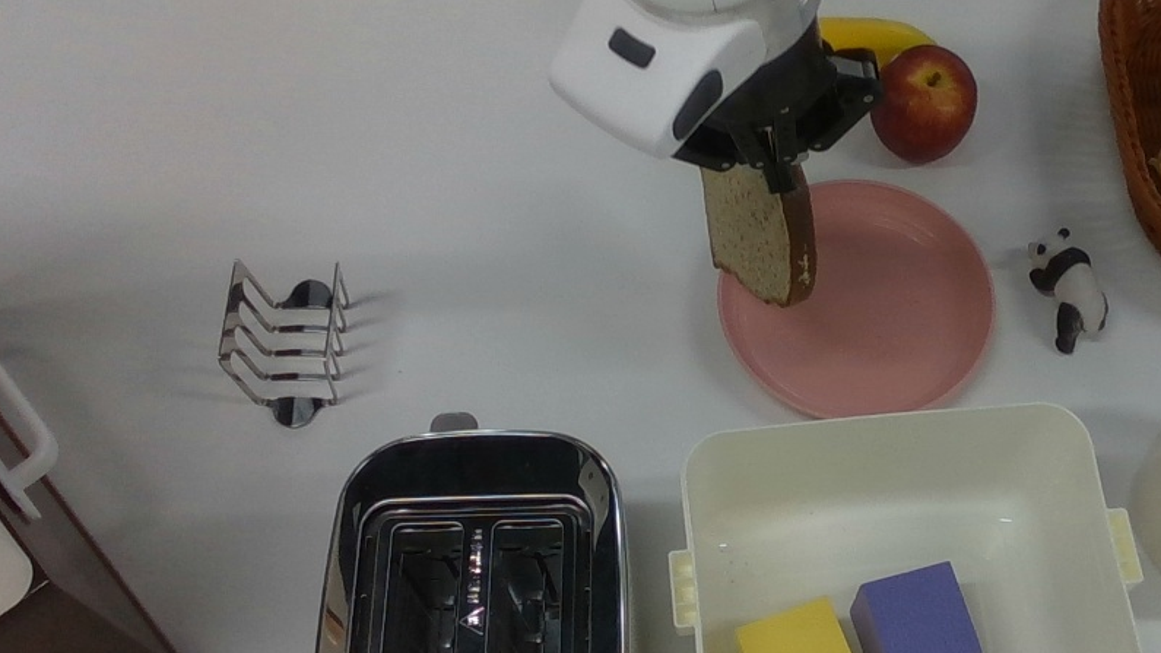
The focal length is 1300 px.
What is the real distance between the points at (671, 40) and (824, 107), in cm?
18.2
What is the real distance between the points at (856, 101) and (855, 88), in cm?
0.7
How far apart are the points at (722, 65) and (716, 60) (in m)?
0.005
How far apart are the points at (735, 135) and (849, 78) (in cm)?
6.4
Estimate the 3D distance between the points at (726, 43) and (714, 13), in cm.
1.3
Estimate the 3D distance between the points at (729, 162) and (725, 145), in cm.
1.0
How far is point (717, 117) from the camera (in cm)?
62.1
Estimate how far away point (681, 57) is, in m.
0.54
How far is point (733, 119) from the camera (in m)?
0.62
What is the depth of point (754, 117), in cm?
61.7
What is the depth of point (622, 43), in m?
0.55
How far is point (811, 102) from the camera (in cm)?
66.2
